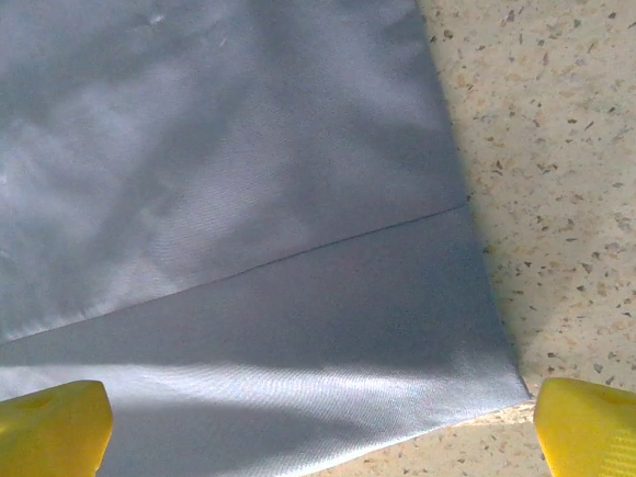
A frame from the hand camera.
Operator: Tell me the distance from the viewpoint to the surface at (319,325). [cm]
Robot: 17.7 cm
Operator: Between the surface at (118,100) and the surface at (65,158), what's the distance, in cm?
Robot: 4.7 cm
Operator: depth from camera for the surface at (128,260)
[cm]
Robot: 21.0 cm
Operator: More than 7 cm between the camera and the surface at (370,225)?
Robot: yes
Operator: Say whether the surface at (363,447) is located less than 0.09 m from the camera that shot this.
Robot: no
